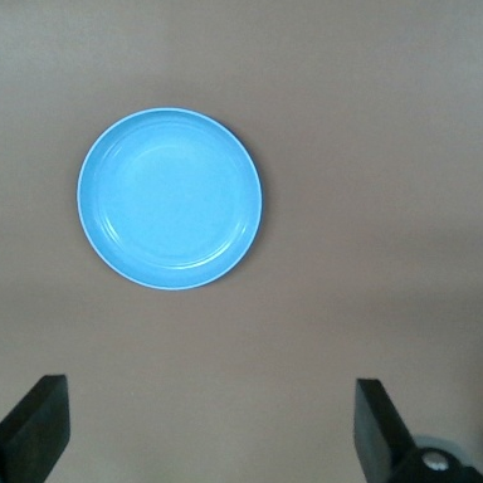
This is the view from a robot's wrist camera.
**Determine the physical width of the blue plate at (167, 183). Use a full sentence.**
The span of the blue plate at (167, 183) from edge to edge is 7.9 inches.

